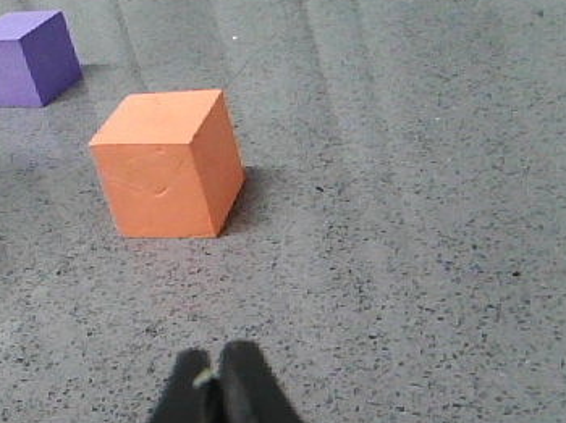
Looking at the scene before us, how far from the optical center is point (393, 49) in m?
0.60

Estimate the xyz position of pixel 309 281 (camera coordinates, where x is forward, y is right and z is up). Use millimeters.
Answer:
(388, 13, -34)

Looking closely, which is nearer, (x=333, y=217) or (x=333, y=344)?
(x=333, y=344)

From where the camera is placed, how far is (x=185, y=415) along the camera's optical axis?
9.1 cm

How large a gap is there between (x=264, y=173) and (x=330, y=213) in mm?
65

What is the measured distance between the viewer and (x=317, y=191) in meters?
0.46

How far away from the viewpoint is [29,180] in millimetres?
526

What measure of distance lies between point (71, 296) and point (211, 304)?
7.9cm

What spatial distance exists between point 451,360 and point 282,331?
0.07 m

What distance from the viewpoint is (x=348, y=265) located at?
39.3 cm

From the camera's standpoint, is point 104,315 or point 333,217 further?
point 333,217

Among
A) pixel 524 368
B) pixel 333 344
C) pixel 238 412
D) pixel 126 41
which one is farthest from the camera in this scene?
pixel 126 41

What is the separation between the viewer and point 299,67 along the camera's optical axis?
0.60 m

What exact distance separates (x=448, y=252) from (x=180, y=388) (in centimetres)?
30.4

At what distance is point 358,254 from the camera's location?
399 mm

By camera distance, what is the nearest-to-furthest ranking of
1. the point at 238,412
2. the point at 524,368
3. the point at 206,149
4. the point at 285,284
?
1. the point at 238,412
2. the point at 524,368
3. the point at 285,284
4. the point at 206,149

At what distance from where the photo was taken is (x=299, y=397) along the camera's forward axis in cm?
32.8

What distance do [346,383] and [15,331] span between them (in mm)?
173

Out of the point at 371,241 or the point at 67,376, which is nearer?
the point at 67,376

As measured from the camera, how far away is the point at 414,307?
14.22 inches

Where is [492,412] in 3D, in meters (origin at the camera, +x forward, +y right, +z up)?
(0.307, 0.077, -0.074)

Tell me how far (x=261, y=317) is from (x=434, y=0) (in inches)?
15.28

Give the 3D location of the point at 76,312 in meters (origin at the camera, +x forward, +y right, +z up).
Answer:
(0.398, -0.104, -0.051)
